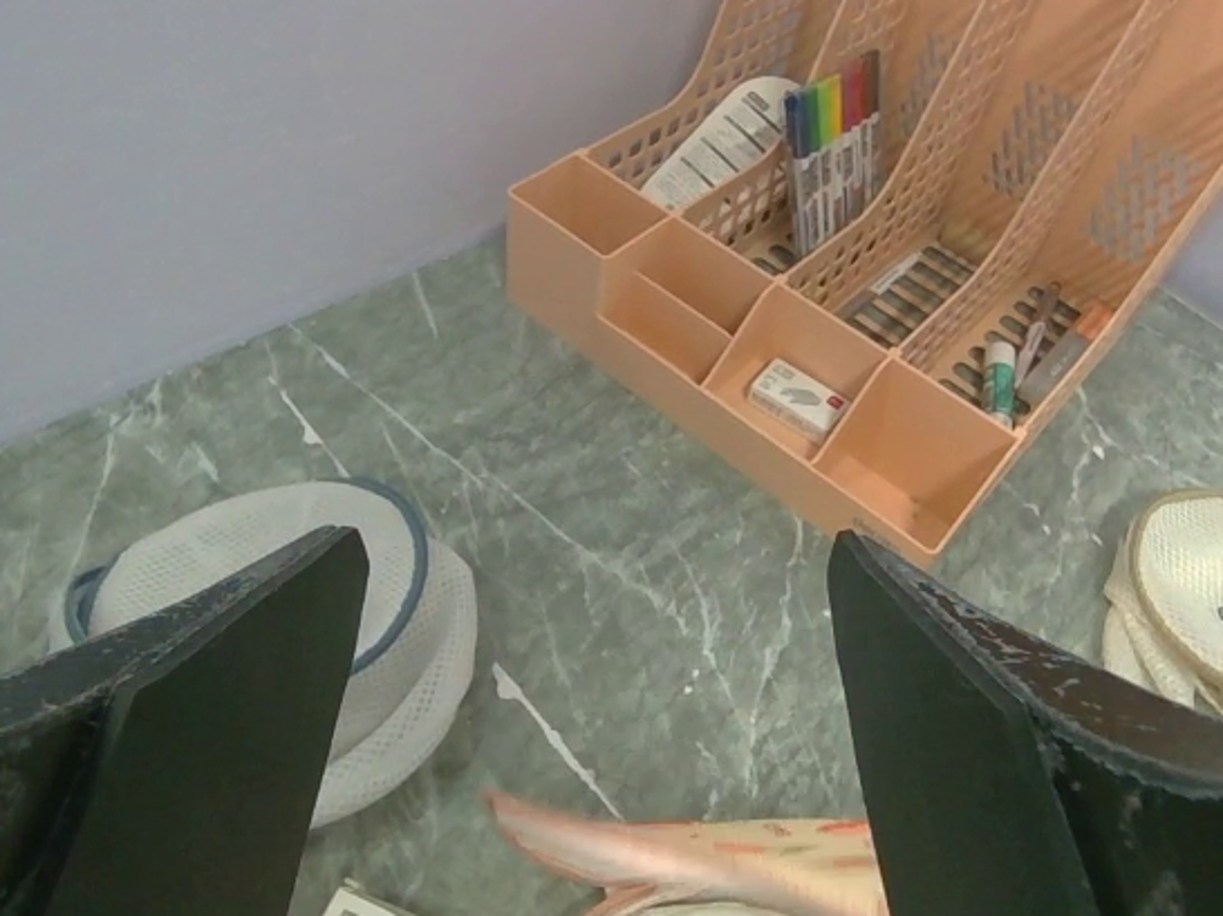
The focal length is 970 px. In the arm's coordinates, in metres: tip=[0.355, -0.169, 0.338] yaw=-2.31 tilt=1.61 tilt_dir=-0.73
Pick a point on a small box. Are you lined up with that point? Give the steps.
Small box: pixel (785, 390)
Going straight down, the gripper lands: below the picture
Offset right in the picture ≈ 0.119 m
Offset up in the picture ≈ 0.317 m
Picture right, in the arm's axes = (cos(yaw), sin(yaw)) = (cos(-2.31), sin(-2.31)) = (-0.674, -0.739)
Picture up, in the arm's axes = (-sin(yaw), cos(yaw)) = (0.739, -0.674)
Move = offset right × picture right + offset up × picture up = 0.119 × (-0.674, -0.739) + 0.317 × (0.739, -0.674) = (0.154, -0.302) m
Target = tip + move = (0.355, -0.169) + (0.154, -0.302) = (0.509, -0.471) m
Length of the move = √(0.154² + (-0.302)²) = 0.339 m
Lined up (within 0.02 m)? 0.339 ≥ 0.02, so no
